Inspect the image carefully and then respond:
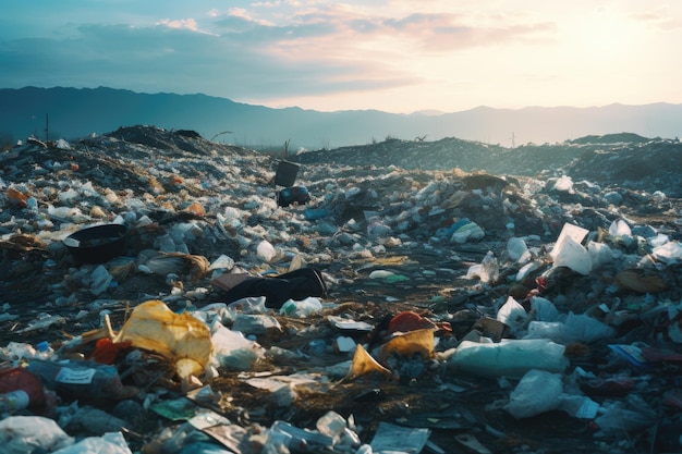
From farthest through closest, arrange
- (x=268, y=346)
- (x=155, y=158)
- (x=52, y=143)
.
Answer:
1. (x=155, y=158)
2. (x=52, y=143)
3. (x=268, y=346)

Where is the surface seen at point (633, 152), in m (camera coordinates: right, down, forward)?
(8.74, -2.21, 17.05)

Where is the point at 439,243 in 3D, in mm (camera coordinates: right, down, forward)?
(1421, 235, 8219)

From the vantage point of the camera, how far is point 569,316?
142 inches

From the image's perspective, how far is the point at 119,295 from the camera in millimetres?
5203

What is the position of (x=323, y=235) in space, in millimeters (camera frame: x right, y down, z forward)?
(-277, 134, 8773)

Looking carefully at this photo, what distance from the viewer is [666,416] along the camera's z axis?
8.25ft

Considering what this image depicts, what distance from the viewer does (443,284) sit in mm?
5719

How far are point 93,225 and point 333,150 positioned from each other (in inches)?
830

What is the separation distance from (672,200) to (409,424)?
1198 centimetres

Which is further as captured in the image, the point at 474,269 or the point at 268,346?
the point at 474,269

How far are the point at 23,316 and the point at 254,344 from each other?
102 inches

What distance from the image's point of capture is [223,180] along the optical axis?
14523mm

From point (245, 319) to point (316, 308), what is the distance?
2.72 ft

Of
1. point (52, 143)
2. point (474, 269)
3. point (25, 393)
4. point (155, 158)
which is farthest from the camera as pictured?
point (155, 158)

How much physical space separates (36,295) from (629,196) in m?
11.2

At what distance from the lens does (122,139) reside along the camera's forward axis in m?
19.4

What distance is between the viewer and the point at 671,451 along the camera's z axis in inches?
88.9

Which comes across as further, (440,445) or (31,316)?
(31,316)

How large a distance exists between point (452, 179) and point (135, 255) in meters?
6.16

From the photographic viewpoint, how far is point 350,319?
13.5 feet

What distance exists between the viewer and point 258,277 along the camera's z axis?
5.01 meters

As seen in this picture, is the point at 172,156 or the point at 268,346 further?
the point at 172,156
